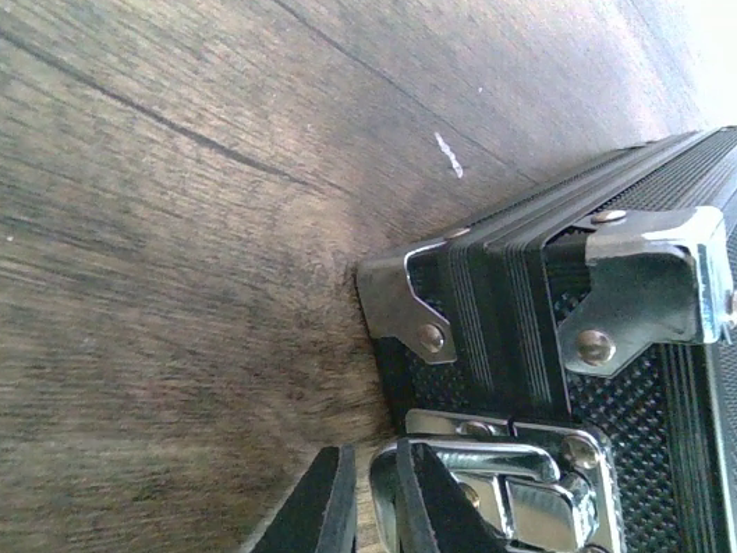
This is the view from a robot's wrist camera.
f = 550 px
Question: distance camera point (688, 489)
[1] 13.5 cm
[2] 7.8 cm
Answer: 2

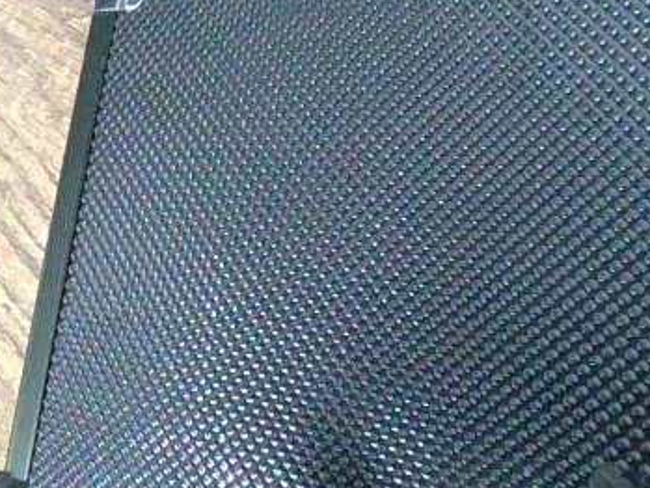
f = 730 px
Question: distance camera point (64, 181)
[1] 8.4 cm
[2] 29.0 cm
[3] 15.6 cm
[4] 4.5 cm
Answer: 3

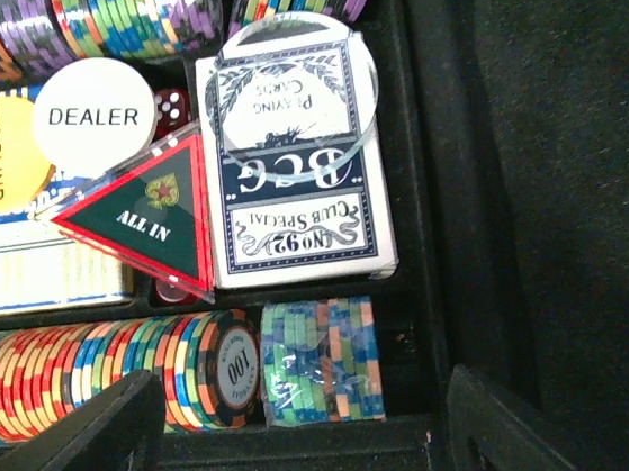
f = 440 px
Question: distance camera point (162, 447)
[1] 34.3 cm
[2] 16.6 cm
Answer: 2

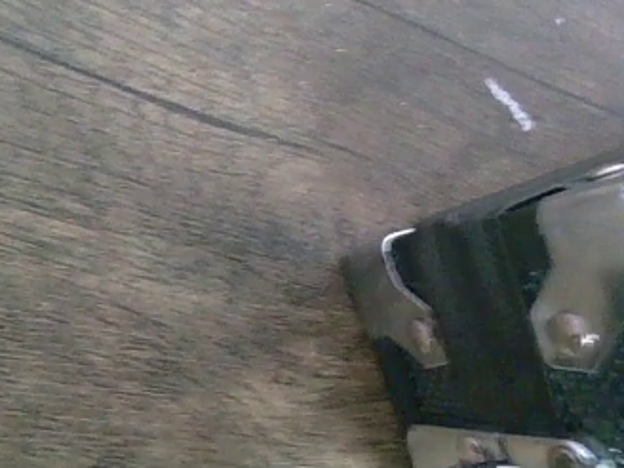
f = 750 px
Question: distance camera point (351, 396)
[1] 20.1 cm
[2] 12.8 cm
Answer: 2

